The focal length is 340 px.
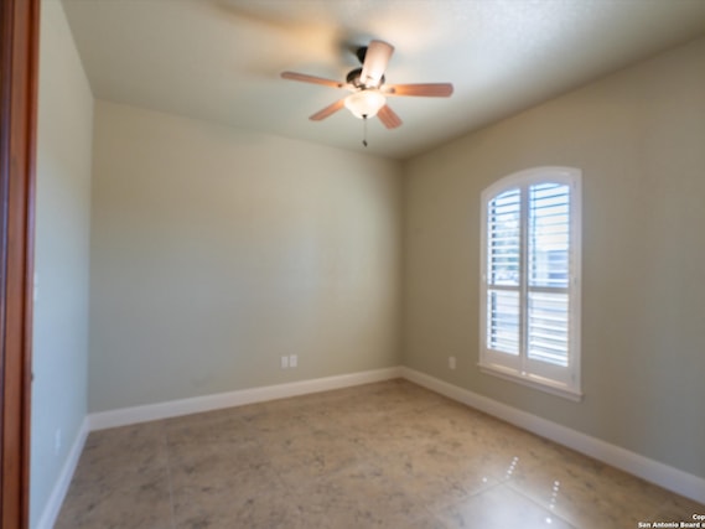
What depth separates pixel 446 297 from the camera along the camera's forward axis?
389 centimetres

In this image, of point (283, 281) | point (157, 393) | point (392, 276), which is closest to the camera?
point (157, 393)

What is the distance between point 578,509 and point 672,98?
2579 mm

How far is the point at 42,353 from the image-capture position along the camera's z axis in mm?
1691

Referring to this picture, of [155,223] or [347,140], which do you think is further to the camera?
[347,140]

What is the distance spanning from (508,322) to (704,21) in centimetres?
232

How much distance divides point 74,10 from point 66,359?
2052mm

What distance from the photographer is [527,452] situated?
8.60ft

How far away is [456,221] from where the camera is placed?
376 cm

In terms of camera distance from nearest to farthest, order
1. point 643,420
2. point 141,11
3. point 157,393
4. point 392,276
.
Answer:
point 141,11 → point 643,420 → point 157,393 → point 392,276

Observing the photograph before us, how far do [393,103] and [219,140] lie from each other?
68.6 inches

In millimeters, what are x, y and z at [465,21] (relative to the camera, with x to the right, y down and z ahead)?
(653, -1409, 2006)

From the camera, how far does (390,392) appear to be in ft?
12.9

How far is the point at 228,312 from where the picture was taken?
3476 millimetres

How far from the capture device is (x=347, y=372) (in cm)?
415

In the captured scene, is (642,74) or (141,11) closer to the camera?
(141,11)

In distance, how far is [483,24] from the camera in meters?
2.02

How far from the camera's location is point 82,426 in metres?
2.67

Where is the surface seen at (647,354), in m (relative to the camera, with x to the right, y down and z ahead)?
(1.96, 0.60, 2.32)

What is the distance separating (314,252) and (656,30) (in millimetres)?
3194

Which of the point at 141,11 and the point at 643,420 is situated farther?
the point at 643,420

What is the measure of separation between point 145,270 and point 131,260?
0.45 ft

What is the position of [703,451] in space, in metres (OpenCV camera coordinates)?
(2.08, 1.11, 2.07)
